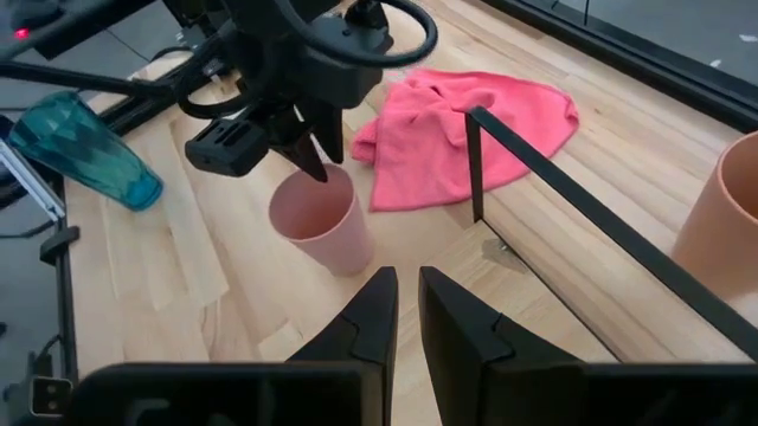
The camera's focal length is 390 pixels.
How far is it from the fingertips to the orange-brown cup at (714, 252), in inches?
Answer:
about 10.8in
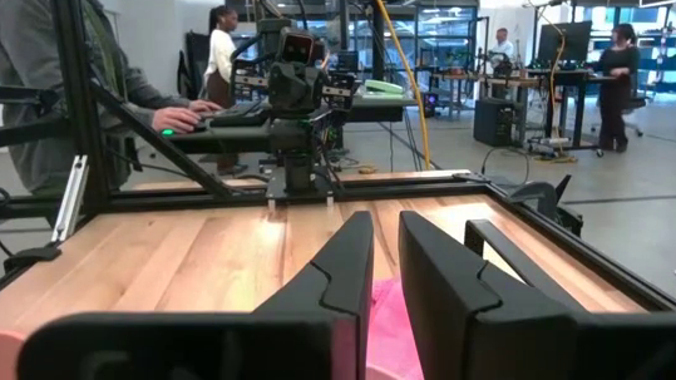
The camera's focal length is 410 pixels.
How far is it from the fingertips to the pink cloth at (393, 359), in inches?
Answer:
about 11.7in
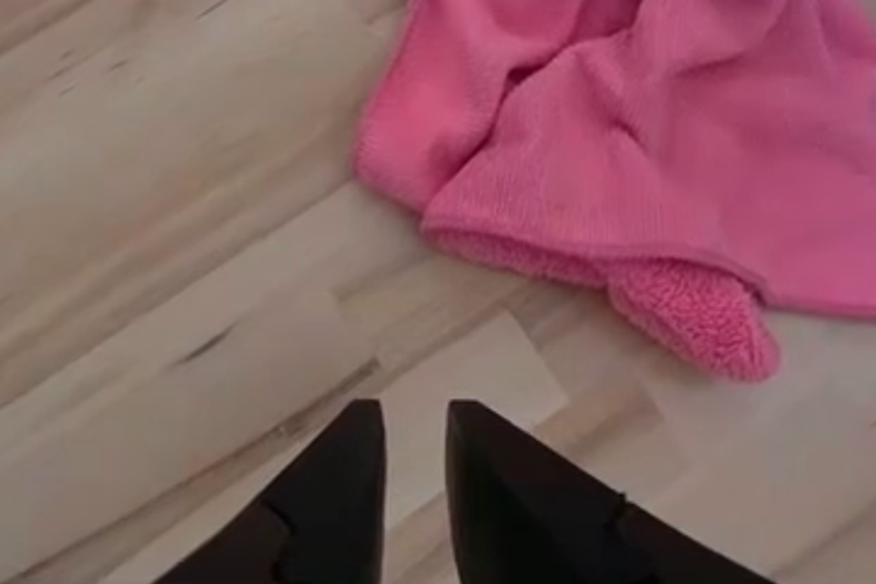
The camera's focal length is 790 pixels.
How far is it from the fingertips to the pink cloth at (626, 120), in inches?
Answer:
about 8.0in
